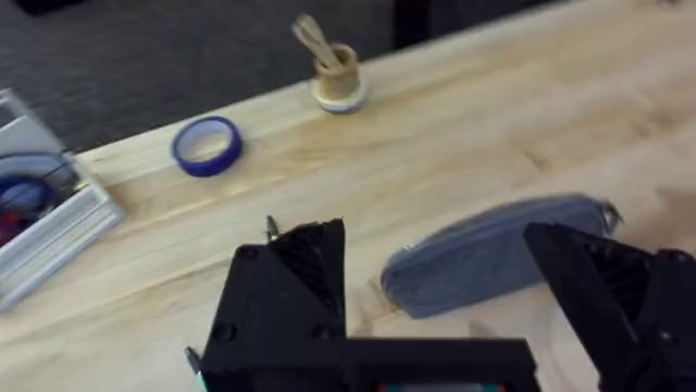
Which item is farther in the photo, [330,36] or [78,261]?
[330,36]

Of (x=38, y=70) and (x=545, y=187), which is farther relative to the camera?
(x=38, y=70)

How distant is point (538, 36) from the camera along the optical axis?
2.164 feet

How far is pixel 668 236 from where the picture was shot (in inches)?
17.45

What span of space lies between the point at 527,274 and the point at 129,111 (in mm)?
2156

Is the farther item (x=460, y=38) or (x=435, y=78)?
(x=460, y=38)

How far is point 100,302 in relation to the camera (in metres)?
0.480

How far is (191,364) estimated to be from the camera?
16.62 inches

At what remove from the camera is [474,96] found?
1.957ft

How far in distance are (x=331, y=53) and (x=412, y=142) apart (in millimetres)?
172

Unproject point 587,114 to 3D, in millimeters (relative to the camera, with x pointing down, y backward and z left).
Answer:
(-119, -552, -339)

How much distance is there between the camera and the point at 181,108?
6.581ft

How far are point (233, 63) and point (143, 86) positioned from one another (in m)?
0.503

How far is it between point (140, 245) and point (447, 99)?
478mm

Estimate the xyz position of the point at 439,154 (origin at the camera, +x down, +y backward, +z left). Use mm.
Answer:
(-63, -543, -130)

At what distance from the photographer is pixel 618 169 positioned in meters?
0.498

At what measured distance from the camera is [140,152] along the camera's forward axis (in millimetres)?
607
